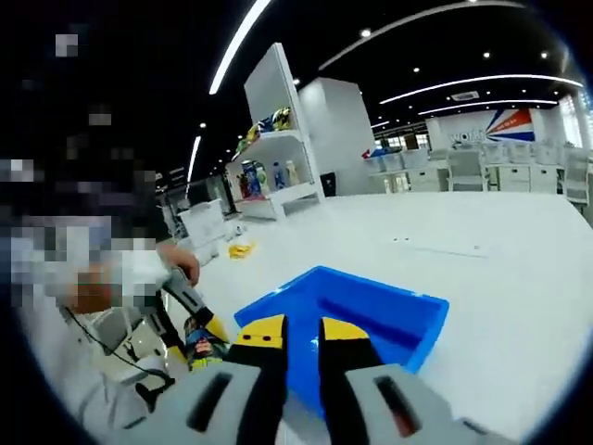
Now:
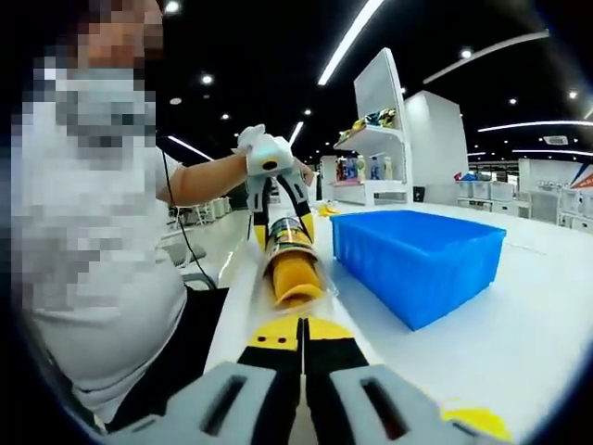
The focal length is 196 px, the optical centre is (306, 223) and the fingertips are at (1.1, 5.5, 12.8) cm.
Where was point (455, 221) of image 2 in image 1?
[387, 293]
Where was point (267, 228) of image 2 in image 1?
[180, 342]
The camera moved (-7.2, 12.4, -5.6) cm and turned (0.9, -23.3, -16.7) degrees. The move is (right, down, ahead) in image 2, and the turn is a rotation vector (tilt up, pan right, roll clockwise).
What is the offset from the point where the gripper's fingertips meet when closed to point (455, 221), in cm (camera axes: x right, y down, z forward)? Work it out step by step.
Match in image 1: (387, 293)
Lens distortion: large, but it mostly cancels out here
With the camera's turn undone = (387, 293) rotated by (-0.9, 23.3, 16.7) degrees = (471, 357)
Parallax in y = 357 - 221 = 136 px
Pixels from centre = 357 - 223 = 134 px
Depth = (focal length × move down - pixels from centre × move ahead) / parallax = (196 × 12.4 - 134 × (-5.6)) / 136 = (2430.4 - (-750.4)) / 136 = 3180.8 / 136 = 23.4 cm
Right of the camera ≈ 22.5 cm
Down from the camera ≈ -0.3 cm
Offset = (right, down, depth) - fingertips = (22.5, -0.3, 23.4) - (1.1, 5.5, 12.8) = (21.4, -5.8, 10.6) cm
Is that point where the fingertips would close? no
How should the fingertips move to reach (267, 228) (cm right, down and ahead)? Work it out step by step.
Match in image 1: (180, 342)
Lens distortion: too large to triangulate
Depth by eye ≈ 32.3 cm
Right of the camera ≈ -6.6 cm
Down from the camera ≈ 0.9 cm
Offset = (right, down, depth) - fingertips = (-6.6, 0.9, 32.3) - (1.1, 5.5, 12.8) = (-7.7, -4.6, 19.5) cm
Is that point where the fingertips would close? no
